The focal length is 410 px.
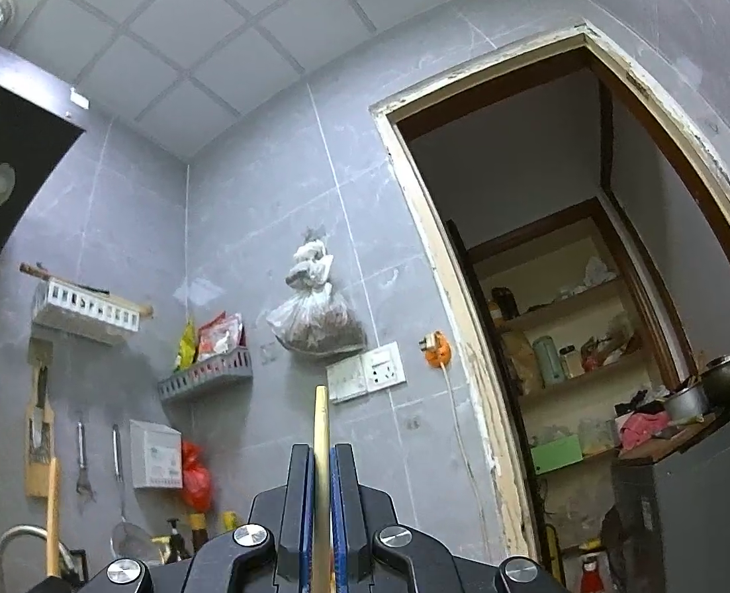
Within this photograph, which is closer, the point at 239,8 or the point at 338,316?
the point at 338,316

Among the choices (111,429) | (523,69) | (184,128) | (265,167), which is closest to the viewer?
(111,429)

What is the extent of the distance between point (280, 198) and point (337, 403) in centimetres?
62.2

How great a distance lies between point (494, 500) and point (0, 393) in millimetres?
994

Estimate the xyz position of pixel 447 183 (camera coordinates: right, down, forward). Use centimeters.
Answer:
(41.1, -55.7, 192.5)

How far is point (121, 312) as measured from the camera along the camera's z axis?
812mm

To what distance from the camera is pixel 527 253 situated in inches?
84.78

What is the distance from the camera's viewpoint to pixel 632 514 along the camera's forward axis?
0.960 metres

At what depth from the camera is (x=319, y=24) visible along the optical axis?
44.83 inches

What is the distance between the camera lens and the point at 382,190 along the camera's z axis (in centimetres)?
99.5

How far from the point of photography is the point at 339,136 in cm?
113.2

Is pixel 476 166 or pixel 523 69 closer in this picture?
pixel 523 69

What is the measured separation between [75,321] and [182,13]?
98.8 centimetres

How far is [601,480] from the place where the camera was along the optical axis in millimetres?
1558

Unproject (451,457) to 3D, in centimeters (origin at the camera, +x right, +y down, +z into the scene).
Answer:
(16.9, 29.5, 70.8)

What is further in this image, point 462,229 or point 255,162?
point 462,229

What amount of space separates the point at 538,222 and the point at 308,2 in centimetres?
160.9

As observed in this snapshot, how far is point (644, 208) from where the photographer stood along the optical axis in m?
1.435

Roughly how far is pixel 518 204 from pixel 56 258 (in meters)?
2.091

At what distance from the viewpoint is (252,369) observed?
0.980 m

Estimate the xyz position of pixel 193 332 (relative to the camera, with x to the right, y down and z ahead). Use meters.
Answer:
(-0.467, 0.092, 1.043)

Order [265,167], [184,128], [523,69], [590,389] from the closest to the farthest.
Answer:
[523,69] < [265,167] < [184,128] < [590,389]

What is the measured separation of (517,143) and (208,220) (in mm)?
1389
